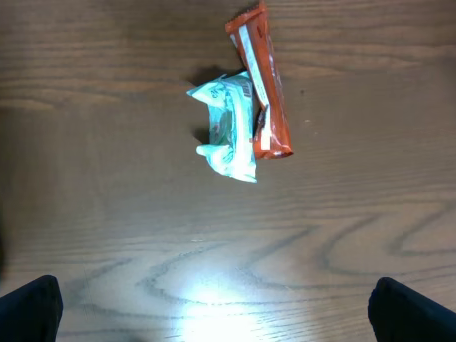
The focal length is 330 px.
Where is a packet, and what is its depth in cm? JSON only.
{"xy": [225, 93], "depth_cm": 33.7}
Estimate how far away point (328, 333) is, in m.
0.395
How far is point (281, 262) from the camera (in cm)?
38.9
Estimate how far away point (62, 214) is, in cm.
36.6
